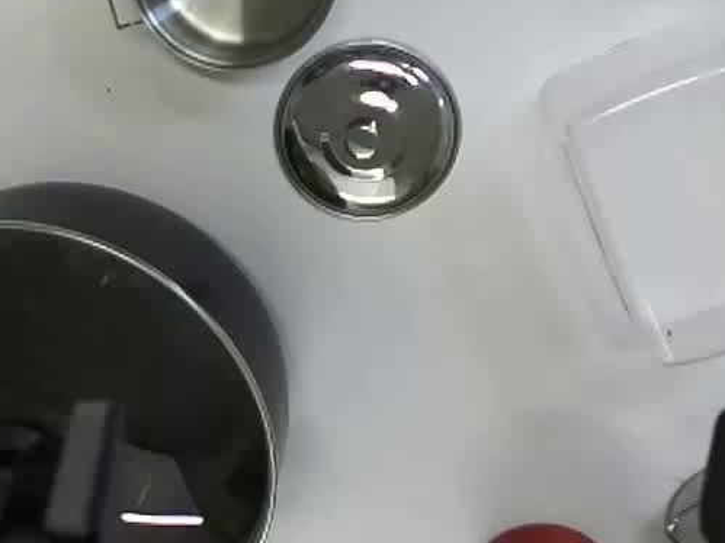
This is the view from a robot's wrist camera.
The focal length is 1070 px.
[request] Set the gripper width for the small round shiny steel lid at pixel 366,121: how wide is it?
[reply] 9.4 centimeters, roughly.
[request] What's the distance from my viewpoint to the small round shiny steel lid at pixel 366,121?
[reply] Roughly 54.5 centimeters.
